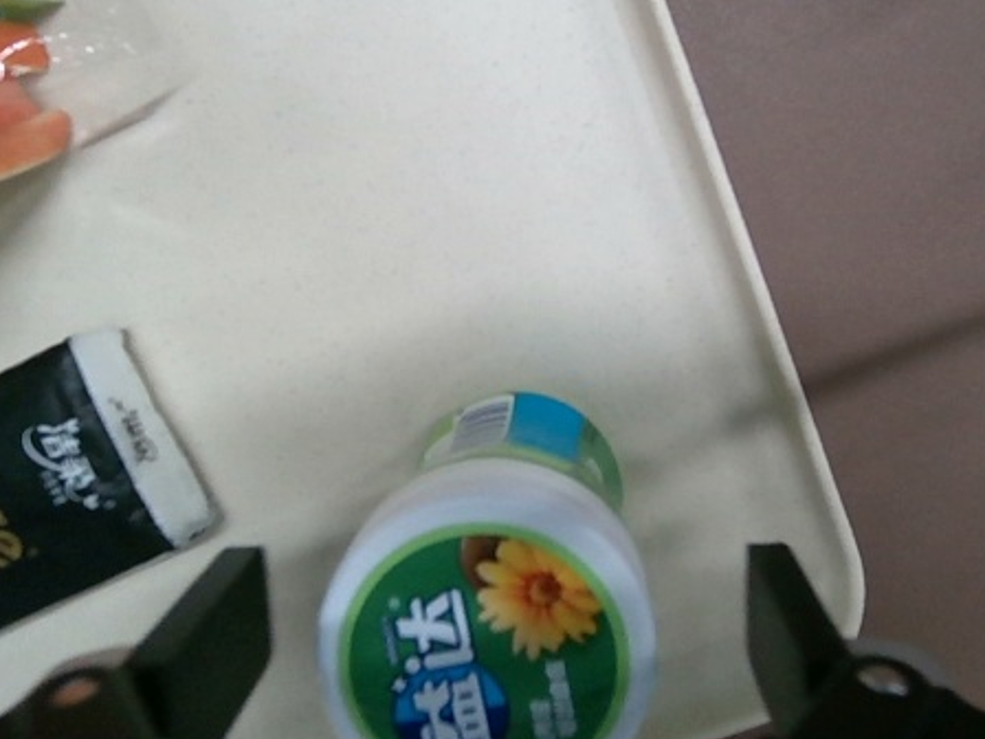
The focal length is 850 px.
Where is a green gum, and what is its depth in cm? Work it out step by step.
Location: (487, 630)
Edge pixels: (328, 592), (645, 592)
Apparent span = 645 - 328 = 317 px
Physical span ≈ 5.2 cm
Distance from the camera = focal length × physical span / apparent span = 850 × 5.2 / 317 = 13.9 cm
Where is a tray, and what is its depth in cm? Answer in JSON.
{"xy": [407, 135], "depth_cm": 20.7}
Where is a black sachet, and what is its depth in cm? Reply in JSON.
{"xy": [7, 498], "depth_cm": 18.5}
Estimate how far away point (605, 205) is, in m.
0.208
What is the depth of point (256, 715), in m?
0.217
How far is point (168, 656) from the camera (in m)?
0.106
